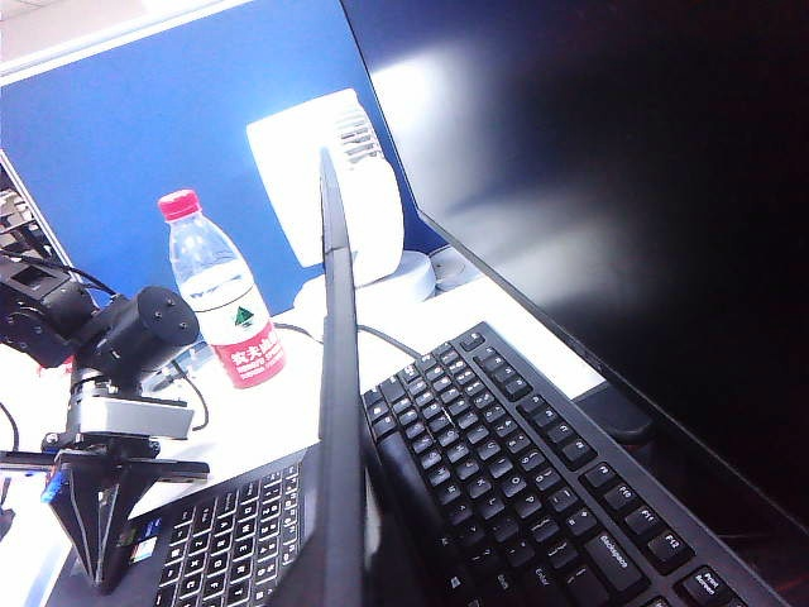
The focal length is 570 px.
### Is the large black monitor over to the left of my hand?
no

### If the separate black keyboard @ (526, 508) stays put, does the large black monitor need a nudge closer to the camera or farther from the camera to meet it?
farther

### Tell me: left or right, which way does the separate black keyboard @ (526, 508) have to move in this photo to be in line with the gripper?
left

